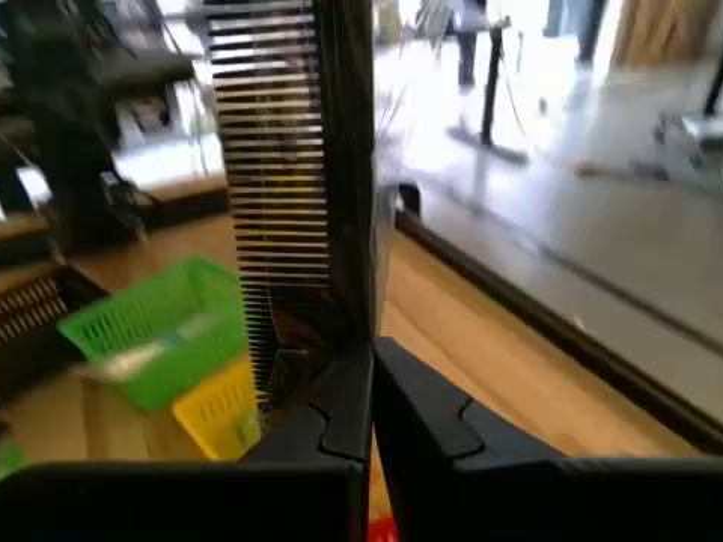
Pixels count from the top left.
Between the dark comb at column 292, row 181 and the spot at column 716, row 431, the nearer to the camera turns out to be the dark comb at column 292, row 181.
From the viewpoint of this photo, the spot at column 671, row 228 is 2.30 m away.
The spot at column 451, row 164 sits 2.98 m from the camera.
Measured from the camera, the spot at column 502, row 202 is 2.54 m away.
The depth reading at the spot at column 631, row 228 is 2.30 m.
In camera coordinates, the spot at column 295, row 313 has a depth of 0.11 m.
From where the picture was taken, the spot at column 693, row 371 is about 1.54 m away.
